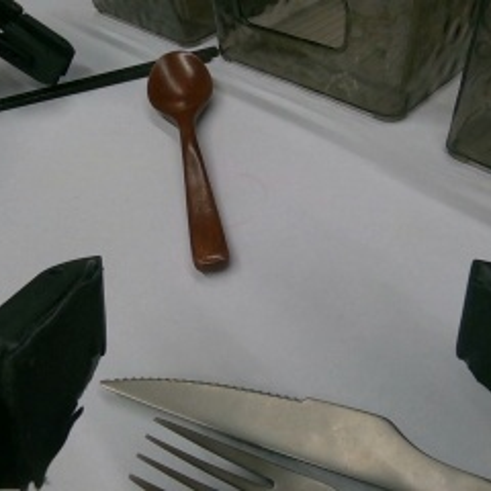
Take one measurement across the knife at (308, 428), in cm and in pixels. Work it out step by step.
Actual span ≈ 1.9 cm
Opposite edges: (298, 459), (318, 399)
Span in the image = √((318 - 298)² + (459 - 399)²) = 63 px
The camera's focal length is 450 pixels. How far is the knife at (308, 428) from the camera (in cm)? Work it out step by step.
Distance from the camera = focal length × actual span / span in the image = 450 × 1.9 / 63 = 13.6 cm
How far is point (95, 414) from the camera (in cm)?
15.4
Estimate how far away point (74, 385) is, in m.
0.08
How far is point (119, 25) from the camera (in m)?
0.39
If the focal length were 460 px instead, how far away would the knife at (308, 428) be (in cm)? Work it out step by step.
Distance from the camera = focal length × actual span / span in the image = 460 × 1.9 / 63 = 13.9 cm
